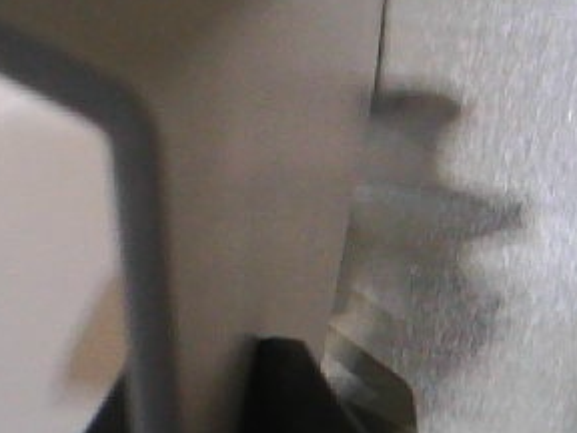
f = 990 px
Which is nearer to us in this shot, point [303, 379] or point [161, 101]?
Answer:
Between point [303, 379] and point [161, 101], the one closer to the camera is point [161, 101].
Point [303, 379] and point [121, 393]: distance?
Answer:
Between point [303, 379] and point [121, 393], the distance is 1.9 cm.
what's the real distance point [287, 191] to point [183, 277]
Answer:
Between point [287, 191] and point [183, 277], the distance is 6.1 cm.
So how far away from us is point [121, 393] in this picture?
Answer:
From the look of it, point [121, 393] is 10.1 cm from the camera.
